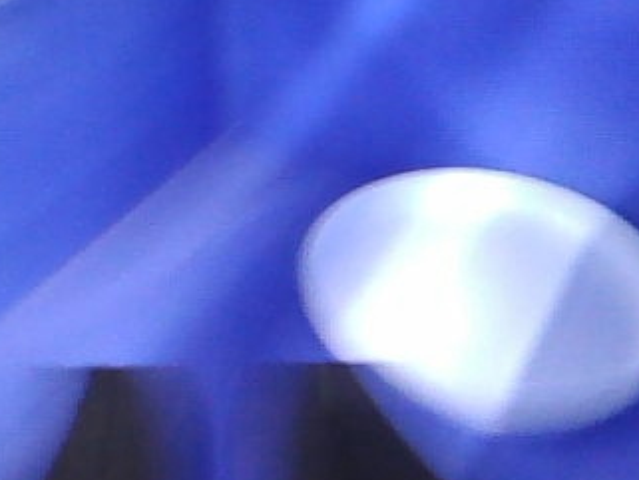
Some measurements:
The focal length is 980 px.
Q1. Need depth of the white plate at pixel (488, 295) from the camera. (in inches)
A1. 20.4 inches.

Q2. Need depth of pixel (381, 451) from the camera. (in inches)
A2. 3.8 inches.

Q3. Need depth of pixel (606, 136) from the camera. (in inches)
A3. 21.3 inches.

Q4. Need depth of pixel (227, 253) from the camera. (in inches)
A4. 21.6 inches.

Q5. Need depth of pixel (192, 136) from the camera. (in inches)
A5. 24.6 inches.

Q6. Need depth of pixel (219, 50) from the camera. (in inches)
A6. 24.4 inches.

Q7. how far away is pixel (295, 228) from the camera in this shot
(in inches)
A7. 22.6 inches.

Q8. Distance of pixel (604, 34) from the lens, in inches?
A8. 20.0 inches.

